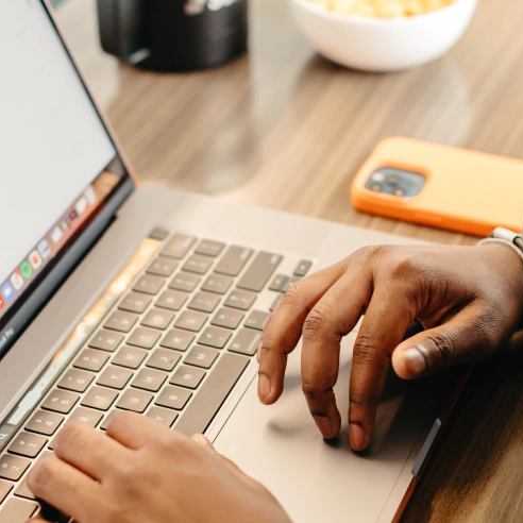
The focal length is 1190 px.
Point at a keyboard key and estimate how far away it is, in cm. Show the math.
Location: (212, 394)
Opposite edges: (184, 434), (239, 356)
Apparent size = √((239 − 184)² + (434 − 356)²) = 95 px
Real size ≈ 4.7 cm
Distance from the camera = focal length × real size / apparent size = 1190 × 4.7 / 95 = 58.9 cm
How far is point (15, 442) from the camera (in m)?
0.571
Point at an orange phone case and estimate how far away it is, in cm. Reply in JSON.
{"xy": [473, 188], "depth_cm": 71.8}
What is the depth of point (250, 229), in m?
0.688
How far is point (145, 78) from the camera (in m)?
0.858
